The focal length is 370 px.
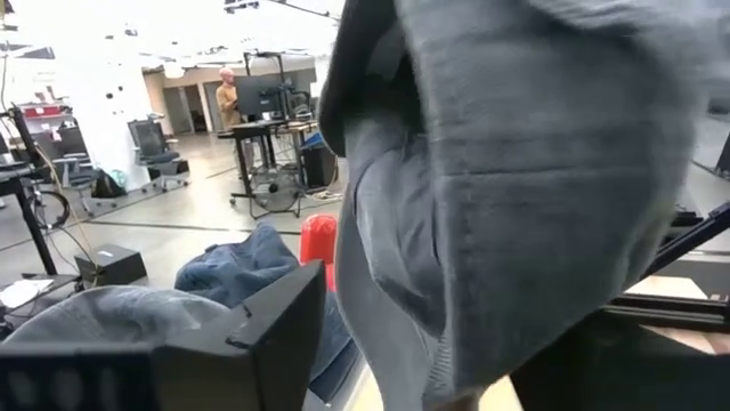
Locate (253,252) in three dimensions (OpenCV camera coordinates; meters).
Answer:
(-0.129, 0.049, 0.414)

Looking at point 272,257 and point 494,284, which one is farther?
point 272,257

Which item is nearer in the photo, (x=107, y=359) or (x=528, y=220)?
(x=107, y=359)

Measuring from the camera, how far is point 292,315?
76 mm

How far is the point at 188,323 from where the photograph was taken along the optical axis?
28.4 centimetres

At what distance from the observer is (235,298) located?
1.180ft

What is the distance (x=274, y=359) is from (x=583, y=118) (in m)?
0.07

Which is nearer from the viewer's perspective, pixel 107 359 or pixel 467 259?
pixel 107 359

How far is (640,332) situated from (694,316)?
2.464 feet

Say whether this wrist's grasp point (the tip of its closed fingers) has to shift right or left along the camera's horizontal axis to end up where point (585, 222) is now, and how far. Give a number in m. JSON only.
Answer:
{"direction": "right", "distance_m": 0.023}

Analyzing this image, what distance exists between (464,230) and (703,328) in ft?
2.57

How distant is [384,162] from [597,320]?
56 mm

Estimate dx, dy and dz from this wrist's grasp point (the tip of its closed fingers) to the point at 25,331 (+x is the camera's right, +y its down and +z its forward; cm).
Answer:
(-25.8, 6.9, 15.5)

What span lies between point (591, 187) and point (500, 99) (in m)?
0.02

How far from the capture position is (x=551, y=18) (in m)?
0.06

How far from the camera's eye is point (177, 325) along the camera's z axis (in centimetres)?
28.4

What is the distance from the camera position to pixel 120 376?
0.04 meters

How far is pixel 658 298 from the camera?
2.122 feet

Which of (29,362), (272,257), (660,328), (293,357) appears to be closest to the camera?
(29,362)

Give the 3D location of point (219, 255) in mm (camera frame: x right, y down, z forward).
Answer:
(-159, 49, 394)

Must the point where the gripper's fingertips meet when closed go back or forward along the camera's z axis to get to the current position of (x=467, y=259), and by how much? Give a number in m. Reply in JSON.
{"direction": "back", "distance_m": 0.052}

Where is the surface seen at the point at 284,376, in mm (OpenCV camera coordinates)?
(-17, 33, 73)

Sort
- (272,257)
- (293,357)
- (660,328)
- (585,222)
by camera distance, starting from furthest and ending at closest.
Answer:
(660,328), (272,257), (293,357), (585,222)

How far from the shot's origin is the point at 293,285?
0.09 metres

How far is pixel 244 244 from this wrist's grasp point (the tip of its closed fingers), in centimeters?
36.2

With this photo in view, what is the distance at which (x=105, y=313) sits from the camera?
28.5cm
